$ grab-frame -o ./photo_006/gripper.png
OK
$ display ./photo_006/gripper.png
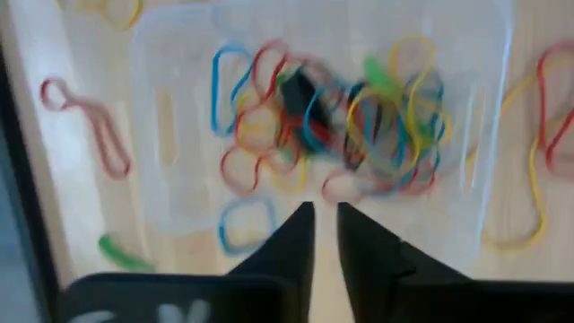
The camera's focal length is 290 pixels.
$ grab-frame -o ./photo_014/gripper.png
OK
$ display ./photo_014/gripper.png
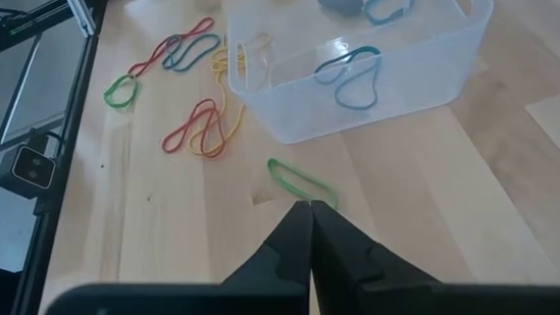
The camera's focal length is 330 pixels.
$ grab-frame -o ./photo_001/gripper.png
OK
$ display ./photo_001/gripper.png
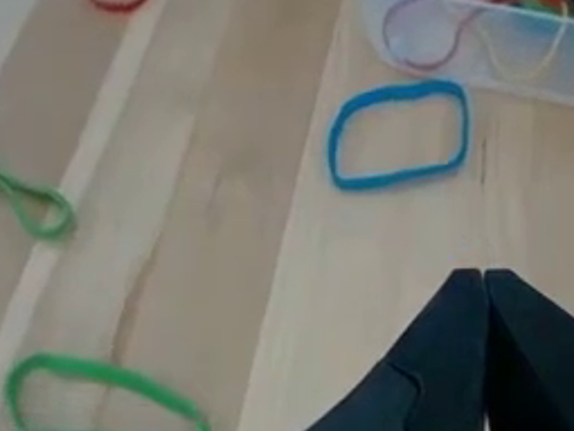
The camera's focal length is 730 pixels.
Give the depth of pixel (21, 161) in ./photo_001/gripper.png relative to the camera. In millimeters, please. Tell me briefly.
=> Its depth is about 319 millimetres.
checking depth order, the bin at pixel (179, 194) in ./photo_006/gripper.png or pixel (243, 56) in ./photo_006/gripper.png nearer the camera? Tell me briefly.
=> The closer one is pixel (243, 56) in ./photo_006/gripper.png.
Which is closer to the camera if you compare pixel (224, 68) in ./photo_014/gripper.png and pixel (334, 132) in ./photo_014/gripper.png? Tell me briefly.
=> It's pixel (334, 132) in ./photo_014/gripper.png.
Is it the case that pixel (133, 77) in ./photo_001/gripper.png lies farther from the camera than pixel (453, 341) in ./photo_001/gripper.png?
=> Yes.
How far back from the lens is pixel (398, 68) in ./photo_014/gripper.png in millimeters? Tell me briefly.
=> 245 millimetres, roughly.
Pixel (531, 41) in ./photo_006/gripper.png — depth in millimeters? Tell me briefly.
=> Its depth is about 179 millimetres.
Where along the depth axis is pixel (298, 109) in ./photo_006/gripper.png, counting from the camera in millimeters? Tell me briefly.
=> 201 millimetres from the camera.
